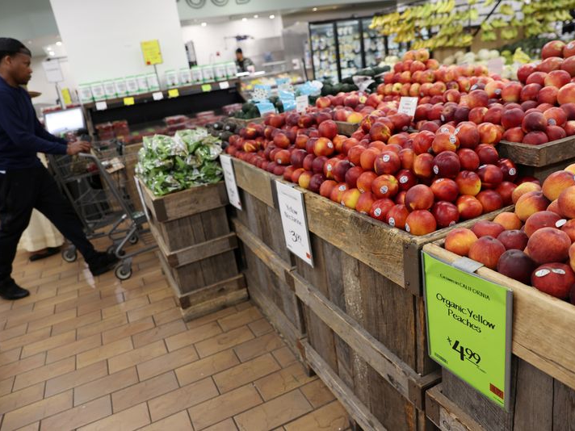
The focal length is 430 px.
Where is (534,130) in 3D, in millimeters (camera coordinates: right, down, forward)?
(834, -288, 1481)

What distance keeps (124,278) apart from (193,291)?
116 cm

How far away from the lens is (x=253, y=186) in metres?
2.41

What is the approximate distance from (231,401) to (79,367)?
3.68ft

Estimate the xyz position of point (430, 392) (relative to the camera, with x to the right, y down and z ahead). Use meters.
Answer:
(0.44, 0.55, 1.36)

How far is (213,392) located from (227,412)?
18 centimetres

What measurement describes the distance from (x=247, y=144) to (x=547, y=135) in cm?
167

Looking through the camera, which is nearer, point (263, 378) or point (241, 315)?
point (263, 378)

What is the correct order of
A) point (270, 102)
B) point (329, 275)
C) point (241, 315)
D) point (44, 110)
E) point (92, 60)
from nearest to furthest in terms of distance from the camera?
point (329, 275) → point (241, 315) → point (270, 102) → point (92, 60) → point (44, 110)

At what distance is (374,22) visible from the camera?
6316 millimetres

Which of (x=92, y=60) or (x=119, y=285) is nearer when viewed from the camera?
(x=119, y=285)

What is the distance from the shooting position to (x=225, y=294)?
315 cm

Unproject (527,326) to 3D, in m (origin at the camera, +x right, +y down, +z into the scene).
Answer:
(0.52, 0.24, 0.94)

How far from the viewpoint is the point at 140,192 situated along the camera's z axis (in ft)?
11.9

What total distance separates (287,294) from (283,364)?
418 mm

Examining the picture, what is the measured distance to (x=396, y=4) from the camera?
34.5 ft

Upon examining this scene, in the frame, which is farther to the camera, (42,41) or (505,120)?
(42,41)

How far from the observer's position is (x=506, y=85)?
6.28 feet

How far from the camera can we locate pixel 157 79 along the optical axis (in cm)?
544

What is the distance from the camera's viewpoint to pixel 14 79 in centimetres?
328

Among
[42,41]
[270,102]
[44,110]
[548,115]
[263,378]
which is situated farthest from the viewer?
[42,41]

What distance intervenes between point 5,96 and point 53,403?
2211mm

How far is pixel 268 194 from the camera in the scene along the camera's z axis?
2247 millimetres
